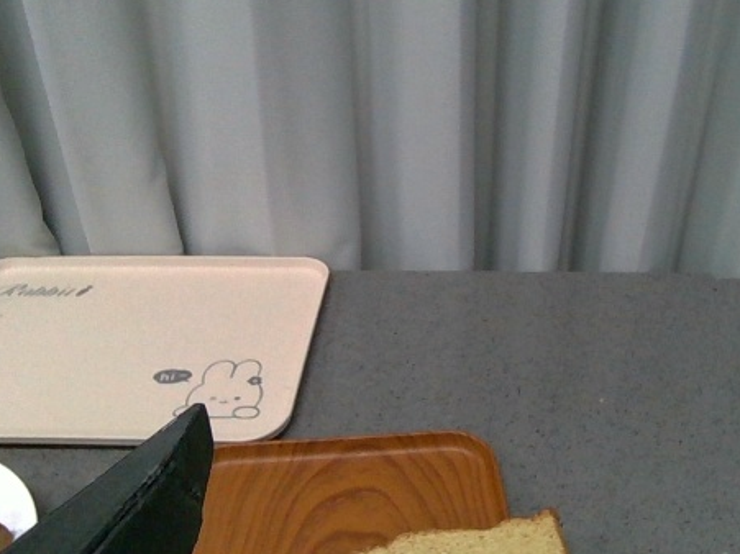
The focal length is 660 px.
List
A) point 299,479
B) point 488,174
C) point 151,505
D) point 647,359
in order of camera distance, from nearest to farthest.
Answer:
point 151,505, point 299,479, point 647,359, point 488,174

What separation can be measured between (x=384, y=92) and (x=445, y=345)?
0.246 metres

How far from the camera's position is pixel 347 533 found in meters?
0.419

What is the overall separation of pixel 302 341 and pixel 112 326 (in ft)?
0.618

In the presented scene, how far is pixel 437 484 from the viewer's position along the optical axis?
17.66 inches

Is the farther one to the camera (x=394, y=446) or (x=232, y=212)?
(x=232, y=212)

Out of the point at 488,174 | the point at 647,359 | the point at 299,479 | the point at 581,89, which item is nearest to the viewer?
the point at 299,479

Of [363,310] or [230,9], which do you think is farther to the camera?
[363,310]

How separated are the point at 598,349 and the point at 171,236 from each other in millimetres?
451

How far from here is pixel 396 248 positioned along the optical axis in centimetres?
70.6

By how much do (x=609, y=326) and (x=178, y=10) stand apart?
1.592 ft

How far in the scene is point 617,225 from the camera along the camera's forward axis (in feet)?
2.202

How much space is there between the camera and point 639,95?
603mm

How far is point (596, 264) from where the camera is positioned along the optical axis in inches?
27.77

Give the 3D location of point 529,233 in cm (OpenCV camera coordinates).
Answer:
(16.8, -4.6, 68.1)

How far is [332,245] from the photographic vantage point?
0.703 m

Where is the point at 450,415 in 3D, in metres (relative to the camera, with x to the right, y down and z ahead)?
(0.063, 0.108, 0.509)

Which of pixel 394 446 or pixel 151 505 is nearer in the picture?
pixel 151 505

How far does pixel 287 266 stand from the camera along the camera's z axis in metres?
0.709

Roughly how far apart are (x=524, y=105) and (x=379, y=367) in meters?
0.288

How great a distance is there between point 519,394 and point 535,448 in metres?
0.061

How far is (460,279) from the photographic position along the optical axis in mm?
691

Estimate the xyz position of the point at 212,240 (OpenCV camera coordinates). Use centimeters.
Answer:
(-16.7, -3.9, 71.2)
